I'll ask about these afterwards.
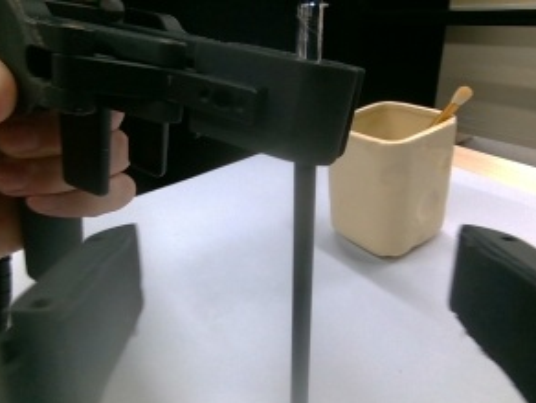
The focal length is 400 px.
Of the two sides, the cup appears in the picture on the right.
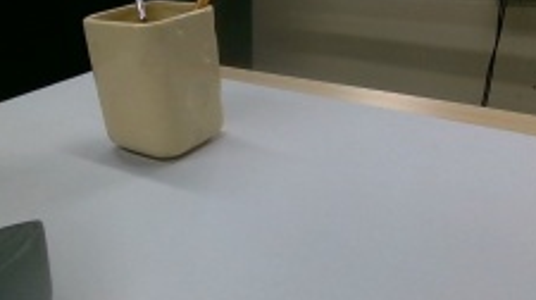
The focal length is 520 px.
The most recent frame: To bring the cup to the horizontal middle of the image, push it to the right.
